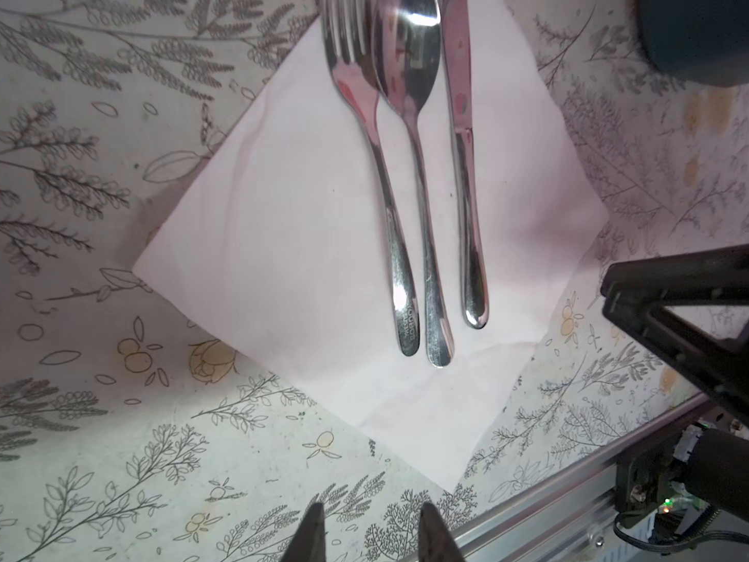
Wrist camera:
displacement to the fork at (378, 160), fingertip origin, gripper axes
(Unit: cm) right: 0.4; up: 7.9; forward: 11.0
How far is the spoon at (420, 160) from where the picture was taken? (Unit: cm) 16.6
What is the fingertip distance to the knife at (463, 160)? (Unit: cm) 16.0
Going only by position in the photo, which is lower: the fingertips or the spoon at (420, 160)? the fingertips
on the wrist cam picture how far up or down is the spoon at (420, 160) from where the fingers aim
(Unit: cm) up: 7.9
